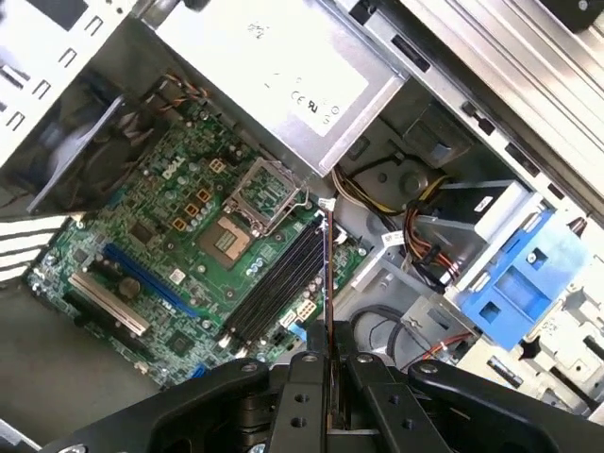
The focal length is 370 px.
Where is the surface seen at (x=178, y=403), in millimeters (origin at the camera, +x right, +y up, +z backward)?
(-30, -42, -90)

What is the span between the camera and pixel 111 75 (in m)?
0.236

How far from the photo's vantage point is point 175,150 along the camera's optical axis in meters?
0.359

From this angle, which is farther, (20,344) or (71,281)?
(71,281)

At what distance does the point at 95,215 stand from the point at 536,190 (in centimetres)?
36.8

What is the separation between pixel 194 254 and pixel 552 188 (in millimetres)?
300

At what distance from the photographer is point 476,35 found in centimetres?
20.4

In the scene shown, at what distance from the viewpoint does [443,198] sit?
0.315 meters

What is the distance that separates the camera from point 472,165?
278 mm

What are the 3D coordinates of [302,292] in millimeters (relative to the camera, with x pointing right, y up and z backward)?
(0, -61, -372)

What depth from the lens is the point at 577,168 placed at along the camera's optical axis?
21.6 cm

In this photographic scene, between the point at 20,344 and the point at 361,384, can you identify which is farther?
the point at 20,344

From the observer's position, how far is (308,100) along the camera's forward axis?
0.724 ft

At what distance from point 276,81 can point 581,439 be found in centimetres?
20.7

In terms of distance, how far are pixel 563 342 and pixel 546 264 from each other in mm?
58

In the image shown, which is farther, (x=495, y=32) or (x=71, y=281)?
(x=71, y=281)

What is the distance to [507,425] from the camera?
8.5 centimetres
